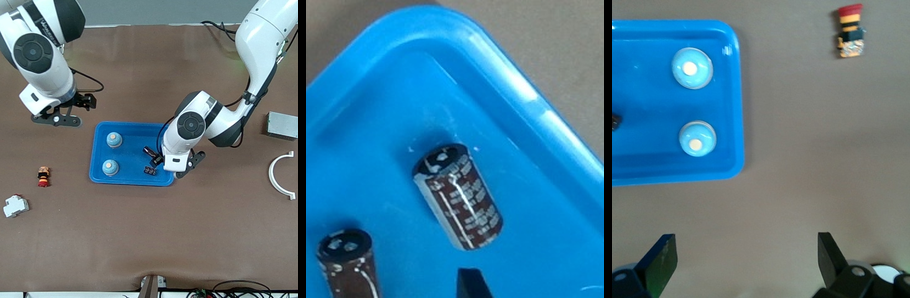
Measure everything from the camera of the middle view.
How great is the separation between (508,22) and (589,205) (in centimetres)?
9.9

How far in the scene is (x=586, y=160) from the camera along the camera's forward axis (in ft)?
0.75

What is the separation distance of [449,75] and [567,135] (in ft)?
0.20

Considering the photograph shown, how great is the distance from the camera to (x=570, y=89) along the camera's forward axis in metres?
0.25

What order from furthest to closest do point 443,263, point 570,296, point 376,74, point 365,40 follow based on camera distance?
1. point 570,296
2. point 443,263
3. point 376,74
4. point 365,40

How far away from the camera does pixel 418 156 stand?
246 millimetres

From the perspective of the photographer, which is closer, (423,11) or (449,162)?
(423,11)

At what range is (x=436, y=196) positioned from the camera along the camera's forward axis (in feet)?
0.75

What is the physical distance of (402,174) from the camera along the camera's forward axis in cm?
24.8

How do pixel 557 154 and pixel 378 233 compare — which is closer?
pixel 557 154

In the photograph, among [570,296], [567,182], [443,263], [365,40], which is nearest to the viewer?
[365,40]

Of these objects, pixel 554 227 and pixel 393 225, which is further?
pixel 554 227

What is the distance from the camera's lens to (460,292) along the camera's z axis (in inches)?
5.90

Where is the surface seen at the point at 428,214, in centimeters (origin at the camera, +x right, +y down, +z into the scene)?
(-1.5, 3.5, 26.0)

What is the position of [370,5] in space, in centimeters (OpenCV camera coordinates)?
(-3.9, -6.7, 21.4)

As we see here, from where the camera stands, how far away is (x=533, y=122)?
0.22 m

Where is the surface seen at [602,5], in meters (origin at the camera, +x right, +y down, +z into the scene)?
(0.069, -0.069, 0.239)

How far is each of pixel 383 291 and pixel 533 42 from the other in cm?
16.0

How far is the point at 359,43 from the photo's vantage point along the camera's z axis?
7.42 inches

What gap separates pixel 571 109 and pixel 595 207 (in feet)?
0.17

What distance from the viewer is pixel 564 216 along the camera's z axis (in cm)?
27.8

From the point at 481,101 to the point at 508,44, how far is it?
3.1 centimetres

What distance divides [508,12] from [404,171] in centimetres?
9.5
